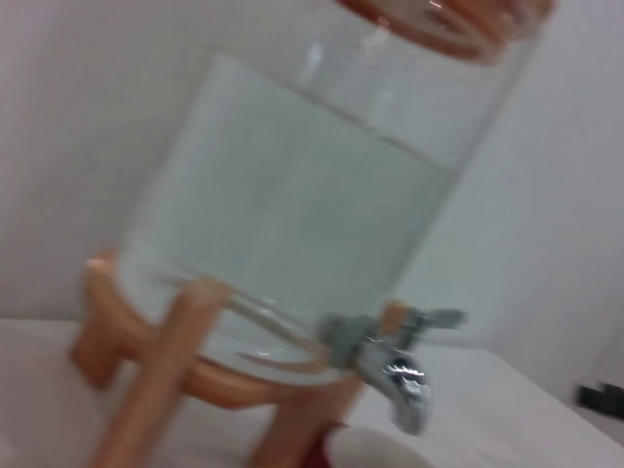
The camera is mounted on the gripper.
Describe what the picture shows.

A blurry, tilted view shows a clear dispenser of liquid with a metal tap, resting on a wooden stand on a white surface, with part of a red and white object below.

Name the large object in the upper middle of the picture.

glass drink dispenser

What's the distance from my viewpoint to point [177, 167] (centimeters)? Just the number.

28.5

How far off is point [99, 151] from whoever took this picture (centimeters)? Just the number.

39.4

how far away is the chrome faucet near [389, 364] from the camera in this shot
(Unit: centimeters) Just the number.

27.9

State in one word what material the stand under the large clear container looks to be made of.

wood

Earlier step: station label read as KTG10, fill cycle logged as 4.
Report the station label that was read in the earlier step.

The station label was KTG10.

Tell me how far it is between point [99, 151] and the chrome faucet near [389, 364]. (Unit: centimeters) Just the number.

23.9

